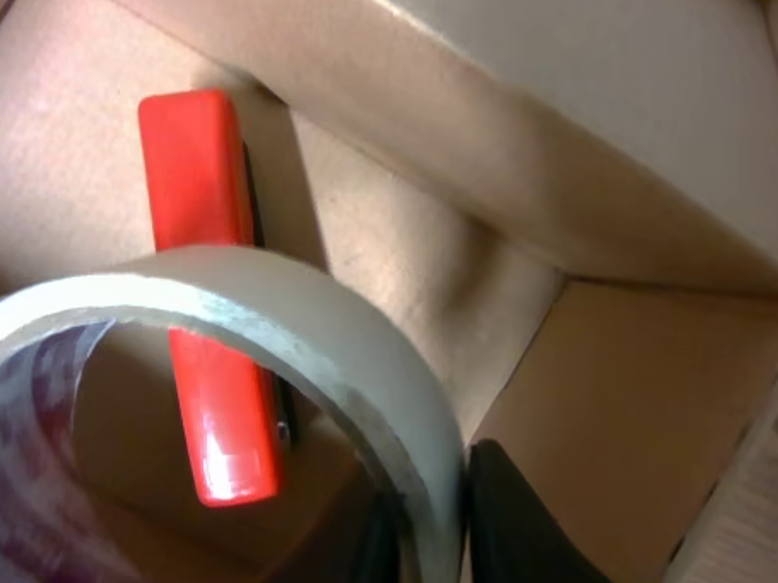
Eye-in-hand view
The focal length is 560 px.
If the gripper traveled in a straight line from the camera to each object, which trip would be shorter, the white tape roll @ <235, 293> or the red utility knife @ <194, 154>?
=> the white tape roll
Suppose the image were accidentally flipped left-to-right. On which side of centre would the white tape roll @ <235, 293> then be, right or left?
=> right
